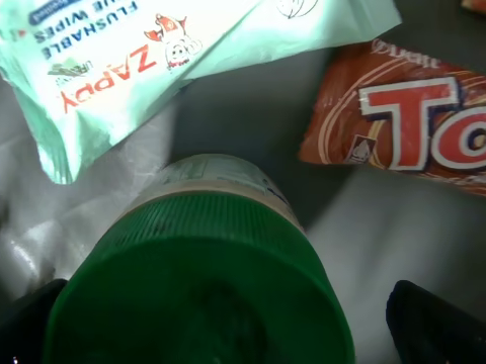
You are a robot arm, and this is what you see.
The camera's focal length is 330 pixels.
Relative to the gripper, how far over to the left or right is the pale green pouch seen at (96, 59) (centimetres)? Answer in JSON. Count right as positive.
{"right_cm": -3.9}
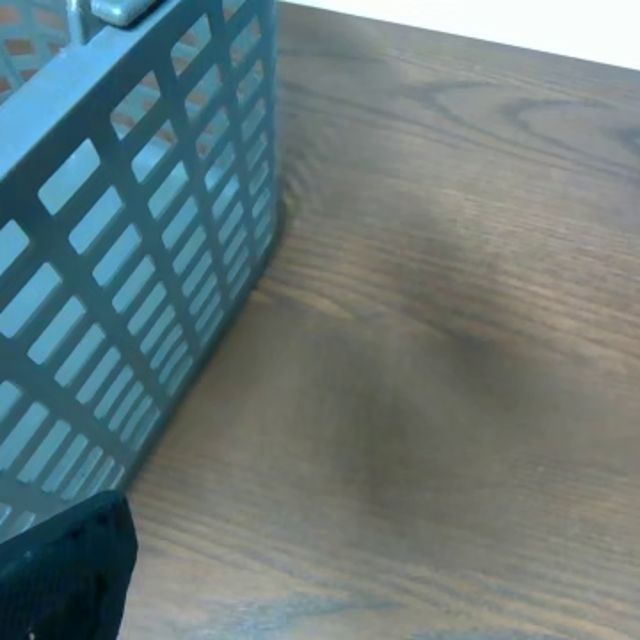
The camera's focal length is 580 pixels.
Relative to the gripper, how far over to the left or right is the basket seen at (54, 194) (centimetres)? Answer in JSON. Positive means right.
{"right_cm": -10.7}
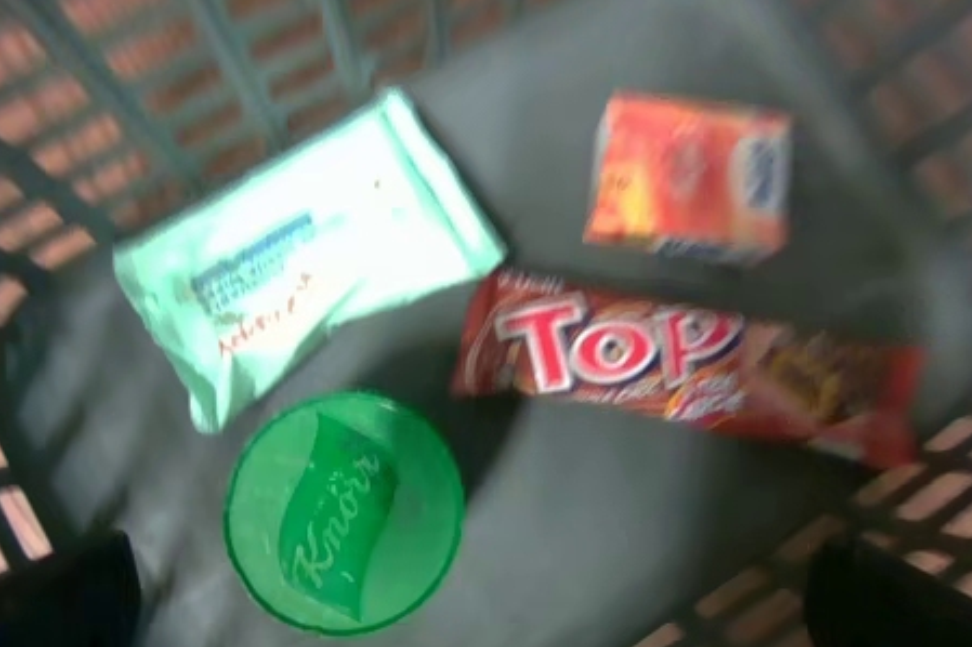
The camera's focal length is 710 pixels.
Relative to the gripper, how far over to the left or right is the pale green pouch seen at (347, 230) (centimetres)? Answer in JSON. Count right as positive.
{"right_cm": -4.3}
